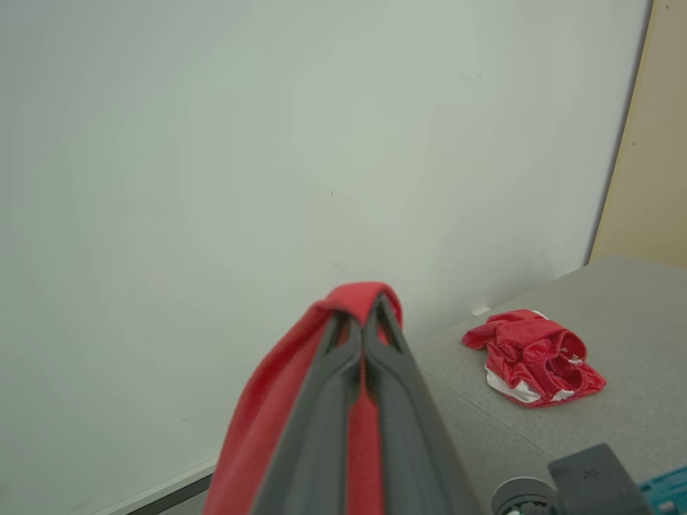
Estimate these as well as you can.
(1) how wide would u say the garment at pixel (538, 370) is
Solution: 15.3 cm
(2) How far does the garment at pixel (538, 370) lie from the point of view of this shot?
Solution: 51.1 cm
